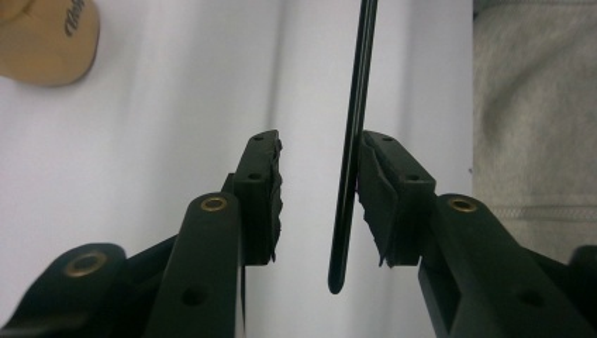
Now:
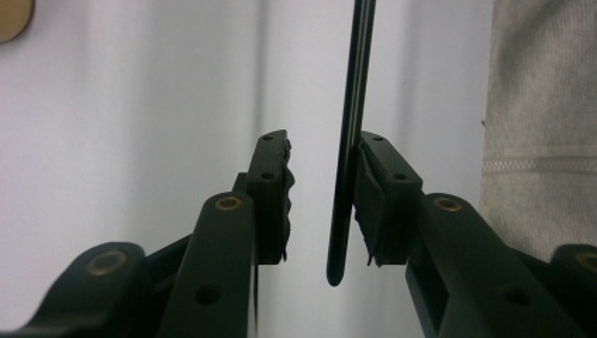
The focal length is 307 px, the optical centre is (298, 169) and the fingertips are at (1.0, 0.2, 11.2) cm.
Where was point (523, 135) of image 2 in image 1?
[508, 186]
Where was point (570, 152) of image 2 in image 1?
[552, 201]
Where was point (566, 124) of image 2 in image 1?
[545, 176]
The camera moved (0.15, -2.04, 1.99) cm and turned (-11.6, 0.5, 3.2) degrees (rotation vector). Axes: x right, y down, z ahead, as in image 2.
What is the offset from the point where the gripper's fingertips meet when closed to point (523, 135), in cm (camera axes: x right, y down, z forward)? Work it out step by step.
Match in image 1: (508, 186)
Lens distortion: small
Without the rotation = (508, 186) rotated by (11.6, -0.5, -3.2) degrees = (506, 112)
Shift in y = 112 − 135 = -23 px
Pixels from centre = 112 − 169 = -57 px
Depth = (focal length × move down − pixels from centre × move ahead) / shift = (307 × (-2.04) − (-57) × 1.99) / (-23) = (-626.28 − (-113.43)) / (-23) = -512.85 / (-23) = 22.3 cm
Right of the camera ≈ 16.5 cm
Down from the camera ≈ -2.4 cm
Offset = (right, down, depth) − fingertips = (16.5, -2.4, 22.3) − (1.0, 0.2, 11.2) = (15.5, -2.6, 11.1) cm
Between the fingers? no
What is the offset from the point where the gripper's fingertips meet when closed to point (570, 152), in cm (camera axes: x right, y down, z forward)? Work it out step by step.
Match in image 1: (552, 201)
Lens distortion: small
Without the rotation = (552, 201) rotated by (11.6, -0.5, -3.2) degrees = (548, 125)
Shift in y = 125 − 152 = -27 px
Pixels from centre = 125 − 169 = -44 px
Depth = (focal length × move down − pixels from centre × move ahead) / shift = (307 × (-2.04) − (-44) × 1.99) / (-27) = (-626.28 − (-87.56)) / (-27) = -538.72 / (-27) = 20.0 cm
Right of the camera ≈ 18.0 cm
Down from the camera ≈ -1.1 cm
Offset = (right, down, depth) − fingertips = (18.0, -1.1, 20.0) − (1.0, 0.2, 11.2) = (17.0, -1.3, 8.8) cm
Between the fingers? no
